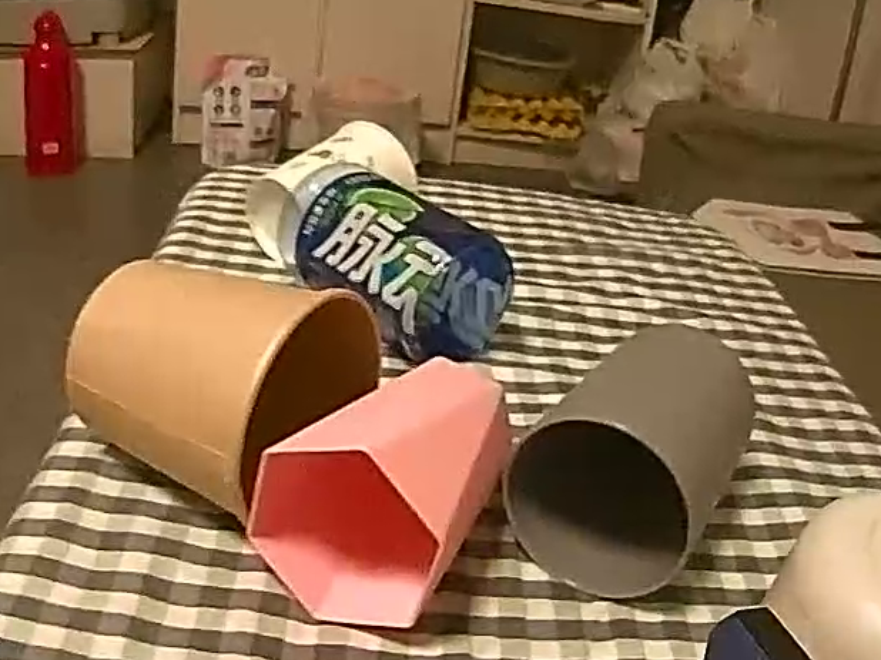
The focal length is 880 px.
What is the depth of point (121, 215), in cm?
179.7
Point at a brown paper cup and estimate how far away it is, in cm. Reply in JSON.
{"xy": [191, 369], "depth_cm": 28.1}
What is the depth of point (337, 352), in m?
0.328
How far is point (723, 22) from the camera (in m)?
2.012
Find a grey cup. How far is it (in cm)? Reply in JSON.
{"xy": [619, 479], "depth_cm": 34.1}
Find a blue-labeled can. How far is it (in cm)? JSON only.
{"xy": [436, 280], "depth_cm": 38.2}
